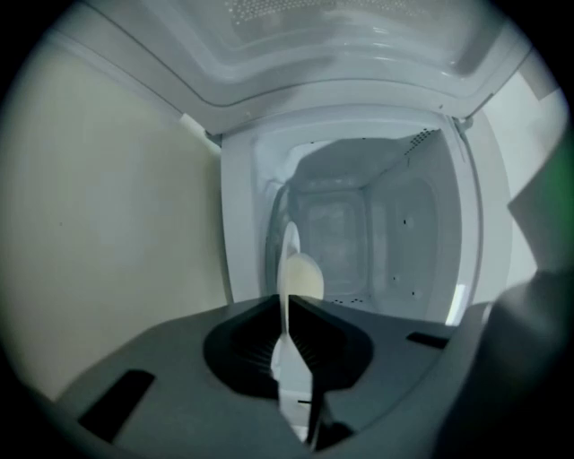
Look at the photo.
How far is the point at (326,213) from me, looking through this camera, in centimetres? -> 32.7 centimetres
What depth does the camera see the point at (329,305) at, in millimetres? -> 81 millimetres
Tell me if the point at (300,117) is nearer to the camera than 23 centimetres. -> yes
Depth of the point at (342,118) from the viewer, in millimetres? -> 101 millimetres
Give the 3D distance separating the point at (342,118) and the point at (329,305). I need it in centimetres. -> 15.7 centimetres
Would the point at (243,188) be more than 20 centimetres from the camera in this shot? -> no
